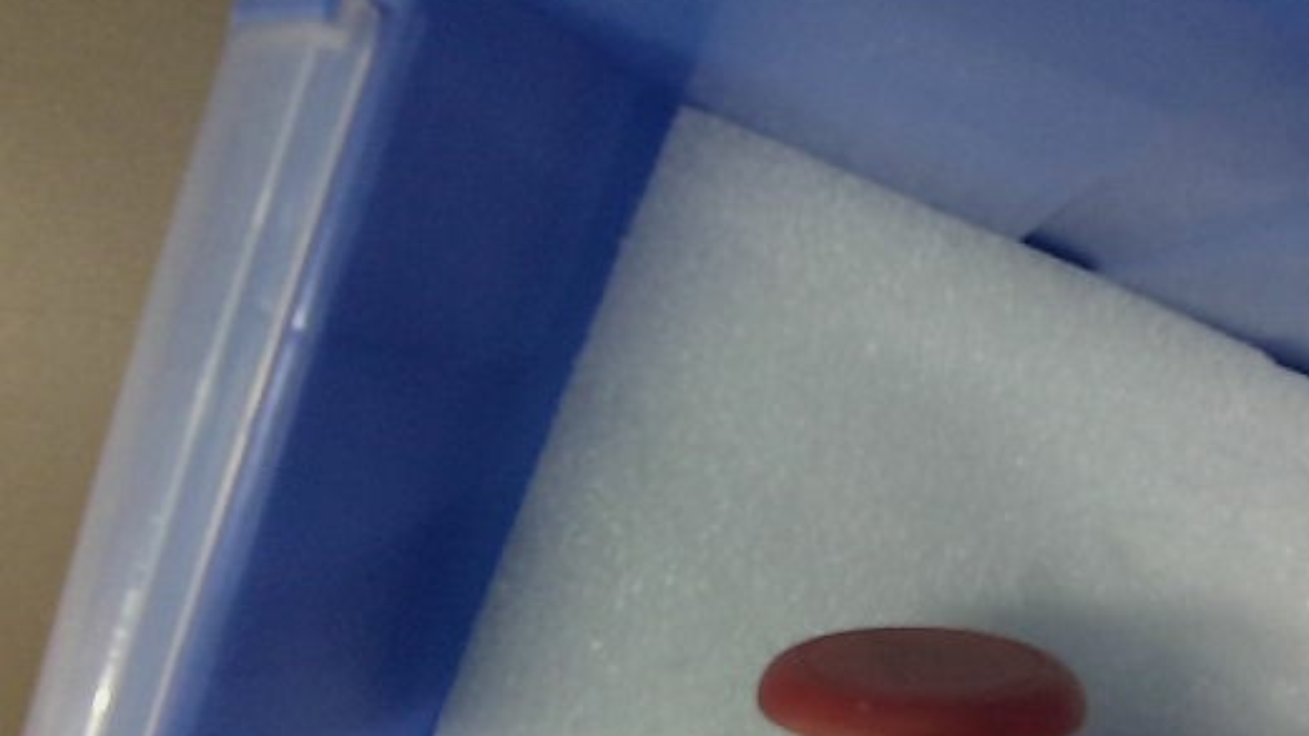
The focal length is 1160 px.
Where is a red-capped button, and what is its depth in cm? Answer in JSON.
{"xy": [908, 707], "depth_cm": 13.6}
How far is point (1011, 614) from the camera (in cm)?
17.0
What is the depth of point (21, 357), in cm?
19.6
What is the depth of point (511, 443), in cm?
16.4
